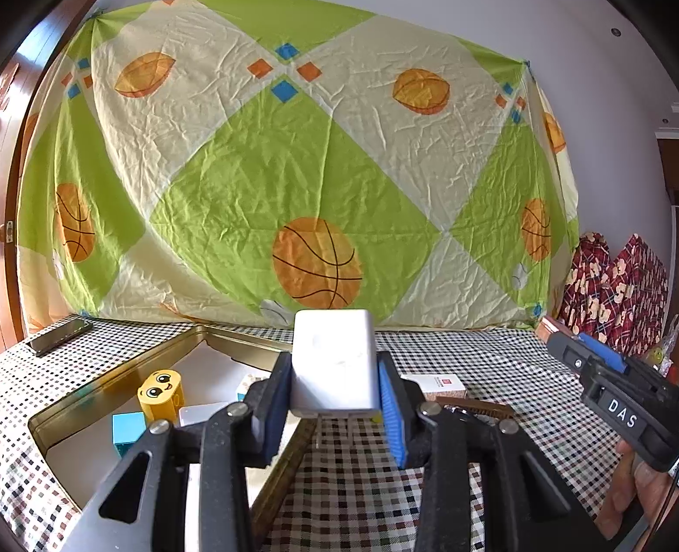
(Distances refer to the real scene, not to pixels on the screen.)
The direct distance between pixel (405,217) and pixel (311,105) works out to 26 cm.
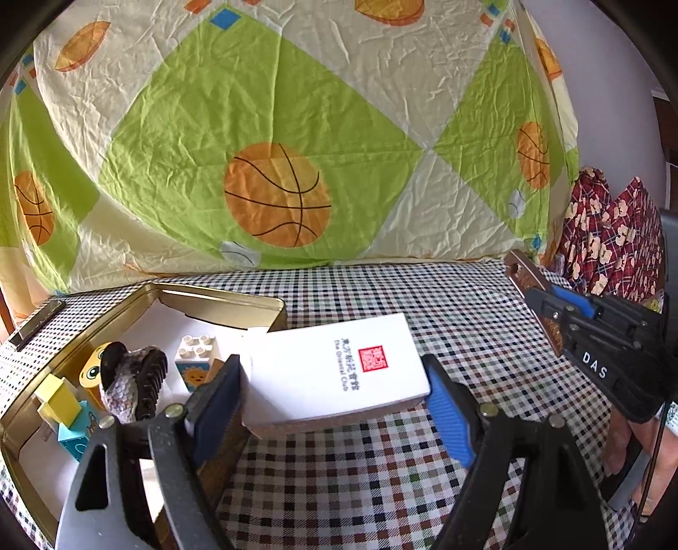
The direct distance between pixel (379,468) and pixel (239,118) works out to 41 cm.
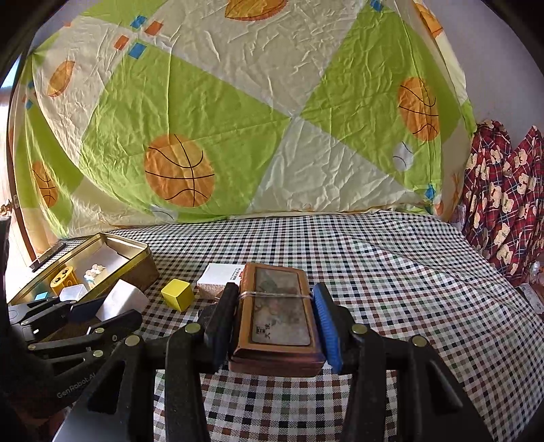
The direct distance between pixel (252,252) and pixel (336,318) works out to 26 cm.
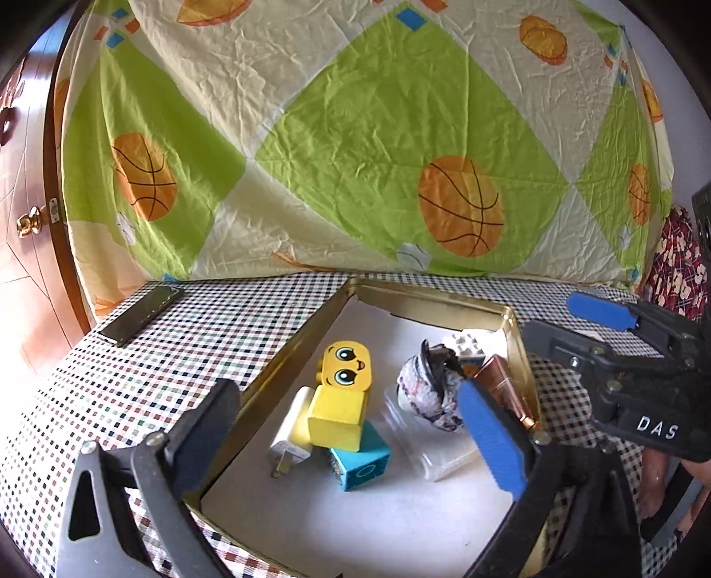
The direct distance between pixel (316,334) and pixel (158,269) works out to 35 cm.
